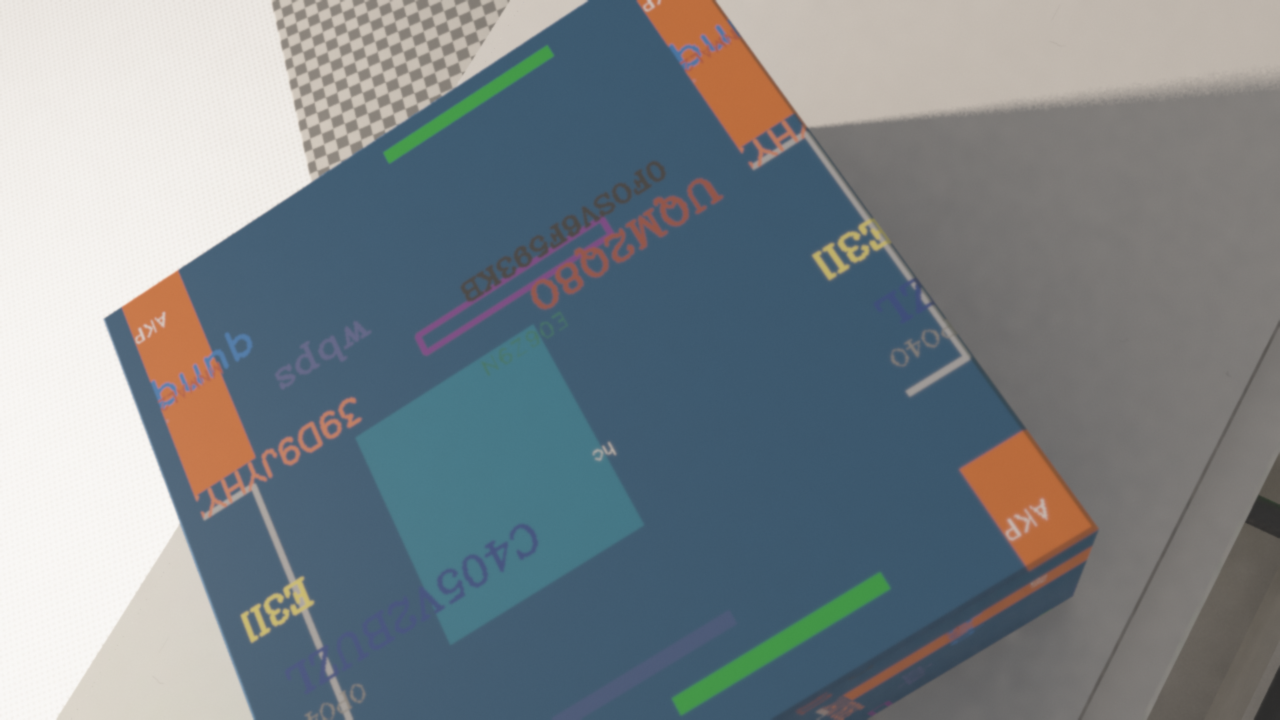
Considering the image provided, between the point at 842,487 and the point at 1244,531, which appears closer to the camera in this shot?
the point at 842,487

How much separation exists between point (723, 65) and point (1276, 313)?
0.132 meters

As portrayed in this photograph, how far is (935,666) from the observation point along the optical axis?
0.780 feet

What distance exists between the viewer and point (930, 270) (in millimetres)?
287

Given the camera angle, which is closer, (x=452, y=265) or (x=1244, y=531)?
(x=452, y=265)

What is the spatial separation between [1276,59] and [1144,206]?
0.045 m

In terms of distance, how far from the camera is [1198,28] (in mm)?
288

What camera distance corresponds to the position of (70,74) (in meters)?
1.990

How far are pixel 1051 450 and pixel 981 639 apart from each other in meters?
0.051

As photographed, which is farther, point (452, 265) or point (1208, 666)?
point (1208, 666)

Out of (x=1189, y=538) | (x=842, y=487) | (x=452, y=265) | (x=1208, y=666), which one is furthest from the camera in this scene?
(x=1208, y=666)

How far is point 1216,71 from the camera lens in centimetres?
28.3

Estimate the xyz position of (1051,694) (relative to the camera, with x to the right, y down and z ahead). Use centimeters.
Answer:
(8.4, 6.8, 25.3)

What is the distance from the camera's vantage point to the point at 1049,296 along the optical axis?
0.911 feet

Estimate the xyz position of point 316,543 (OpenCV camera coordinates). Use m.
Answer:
(-0.057, 0.032, 0.220)

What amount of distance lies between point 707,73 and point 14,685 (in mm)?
1747

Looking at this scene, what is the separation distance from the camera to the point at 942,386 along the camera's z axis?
198 millimetres

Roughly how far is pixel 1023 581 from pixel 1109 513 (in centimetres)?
7.6

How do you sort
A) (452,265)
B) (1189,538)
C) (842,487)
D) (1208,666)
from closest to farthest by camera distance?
1. (842,487)
2. (452,265)
3. (1189,538)
4. (1208,666)

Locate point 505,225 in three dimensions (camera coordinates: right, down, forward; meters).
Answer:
(-0.025, -0.025, 0.229)

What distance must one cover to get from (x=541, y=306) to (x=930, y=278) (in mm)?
107

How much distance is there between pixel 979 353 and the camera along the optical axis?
27.8 cm

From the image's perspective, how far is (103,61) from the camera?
197.9 centimetres
